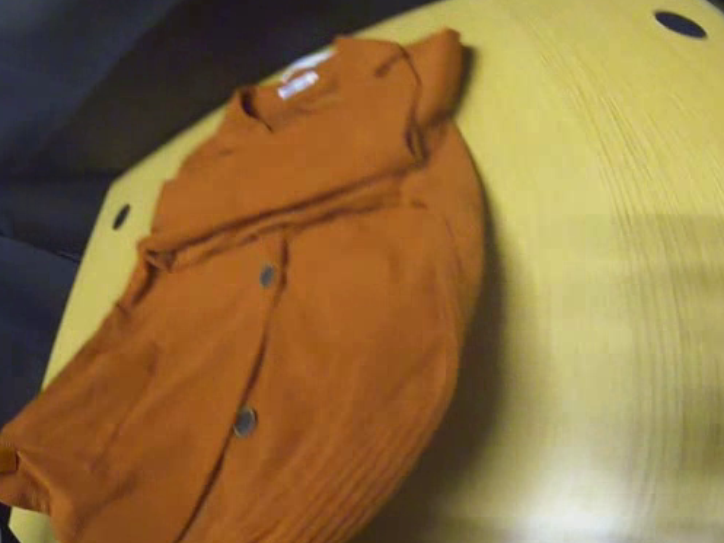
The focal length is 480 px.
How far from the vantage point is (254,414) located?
299mm

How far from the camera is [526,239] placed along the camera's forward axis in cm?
26.2

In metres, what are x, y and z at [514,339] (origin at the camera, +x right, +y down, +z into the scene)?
(0.082, 0.035, 0.236)

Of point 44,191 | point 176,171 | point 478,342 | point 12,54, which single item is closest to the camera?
point 478,342

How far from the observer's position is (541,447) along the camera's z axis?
0.649 feet

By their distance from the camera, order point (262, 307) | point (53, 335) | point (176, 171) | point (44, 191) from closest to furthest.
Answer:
1. point (262, 307)
2. point (176, 171)
3. point (44, 191)
4. point (53, 335)

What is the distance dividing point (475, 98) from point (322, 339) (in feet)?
0.799

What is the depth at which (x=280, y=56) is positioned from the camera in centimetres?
54.5

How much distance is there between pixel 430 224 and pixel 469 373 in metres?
0.109

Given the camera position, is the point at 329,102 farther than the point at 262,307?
Yes

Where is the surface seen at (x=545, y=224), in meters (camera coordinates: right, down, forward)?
(0.108, -0.035, 0.258)

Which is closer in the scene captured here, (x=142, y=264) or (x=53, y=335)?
(x=142, y=264)

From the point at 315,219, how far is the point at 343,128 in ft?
0.306

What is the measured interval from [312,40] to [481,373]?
1.595 ft

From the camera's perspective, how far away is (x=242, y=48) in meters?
0.515

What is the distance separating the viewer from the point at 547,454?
0.636ft

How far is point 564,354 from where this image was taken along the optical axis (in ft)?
0.709

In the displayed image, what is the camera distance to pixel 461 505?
0.663 ft

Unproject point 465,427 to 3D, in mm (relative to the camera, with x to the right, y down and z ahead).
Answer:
(57, 85, 226)

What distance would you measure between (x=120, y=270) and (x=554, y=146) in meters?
0.584

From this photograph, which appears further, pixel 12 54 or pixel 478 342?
pixel 12 54

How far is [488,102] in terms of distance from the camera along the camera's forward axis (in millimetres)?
329

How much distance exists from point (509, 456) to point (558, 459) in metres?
0.026
